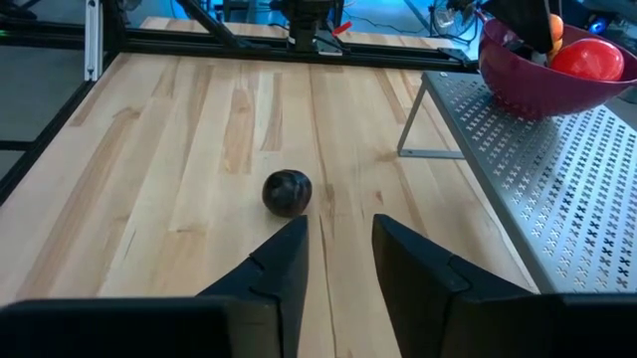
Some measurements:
Interpolating halfway from the dark ball at x=286, y=194 toward the red ball at x=589, y=59, is the new point to the right or left of where you started? Answer: right
If you packed items into a bag while scanning the picture left to right, would the dark ball at x=286, y=194 go in after the red ball at x=589, y=59? Answer: no
